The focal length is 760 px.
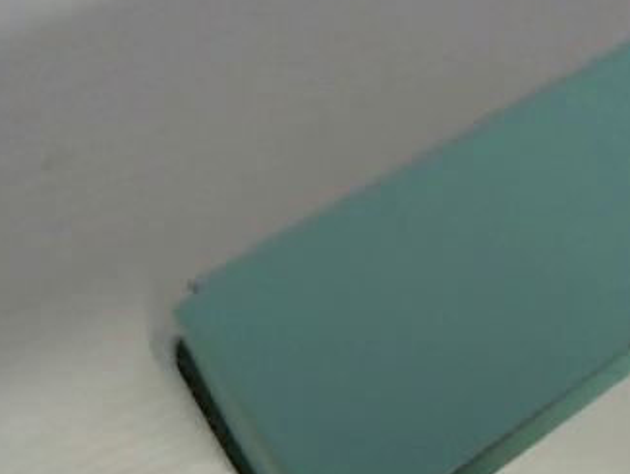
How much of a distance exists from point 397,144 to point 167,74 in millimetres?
64

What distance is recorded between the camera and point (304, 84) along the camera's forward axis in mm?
214

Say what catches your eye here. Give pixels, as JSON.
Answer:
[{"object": "paper box", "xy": [567, 283]}]

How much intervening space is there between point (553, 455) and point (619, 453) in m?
0.022

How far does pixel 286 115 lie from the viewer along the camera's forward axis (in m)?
0.212

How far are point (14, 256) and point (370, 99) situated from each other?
0.332ft

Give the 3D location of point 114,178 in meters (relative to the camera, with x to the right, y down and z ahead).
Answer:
(-0.050, -0.014, 0.200)

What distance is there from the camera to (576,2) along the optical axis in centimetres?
23.6

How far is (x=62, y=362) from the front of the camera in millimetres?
190

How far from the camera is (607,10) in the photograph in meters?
0.238

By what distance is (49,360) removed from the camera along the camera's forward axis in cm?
19.0

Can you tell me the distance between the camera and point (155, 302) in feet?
0.646

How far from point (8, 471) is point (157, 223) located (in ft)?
0.227

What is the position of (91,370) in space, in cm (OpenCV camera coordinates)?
(-5.4, 3.3, 19.1)

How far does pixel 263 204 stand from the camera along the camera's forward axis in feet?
0.677
